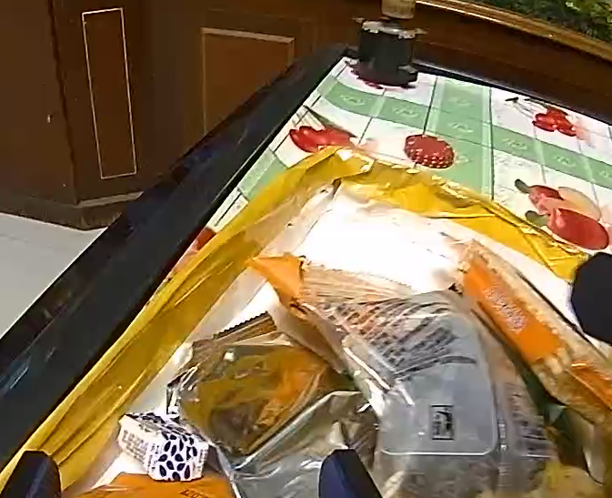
what is distance of the silver packet at (x=262, y=411) to the camera
A rough figure will do.
=> around 17 cm
What's the distance from my viewpoint to the yellow tray at (x=416, y=193)? A rough figure will do.
=> around 31 cm
How far is the silver packet at (x=262, y=411) from the wooden cabinet at (x=35, y=84)? A rough figure will do.
=> around 139 cm
Range to the small blue-and-white wrapped sweet at (x=166, y=448)? A rough figure will do.
=> around 16 cm
How far from the camera would you say the point at (x=35, y=38) is? A rough figure will do.
=> around 121 cm
Does the camera see the wooden cabinet at (x=35, y=84) at a greater distance than the point at (x=361, y=429)?
=> yes
In terms of distance from the camera, does the point at (x=479, y=166) exceed the point at (x=181, y=151)?
=> no
How far from the yellow tray at (x=416, y=193) is the small blue-and-white wrapped sweet at (x=166, y=448)? A rough figure will do.
=> around 20 cm
